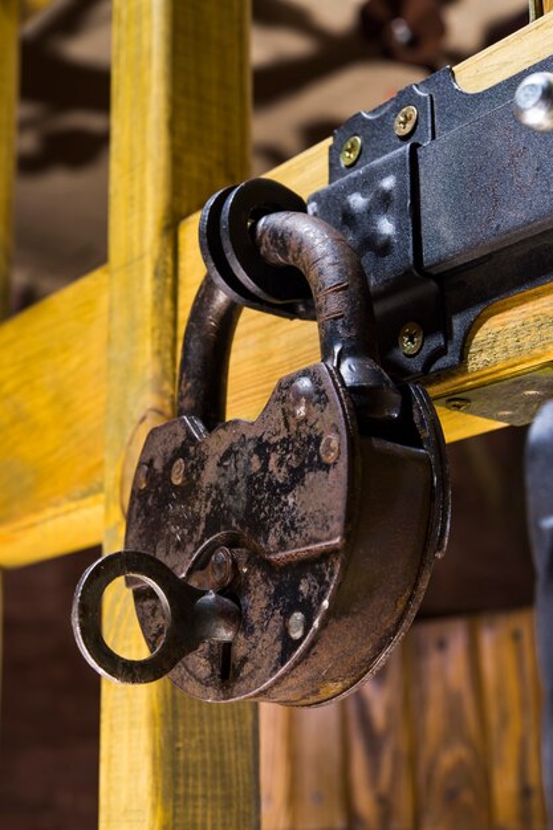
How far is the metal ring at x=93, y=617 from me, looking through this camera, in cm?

It's 44.2 centimetres away.

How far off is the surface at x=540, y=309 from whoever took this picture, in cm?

46.6 centimetres, roughly.

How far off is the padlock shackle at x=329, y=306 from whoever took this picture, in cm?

About 45.8 centimetres.

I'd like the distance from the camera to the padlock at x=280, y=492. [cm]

Its depth is about 44.2 centimetres.

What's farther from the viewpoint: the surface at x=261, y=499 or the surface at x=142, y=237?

Looks like the surface at x=142, y=237.

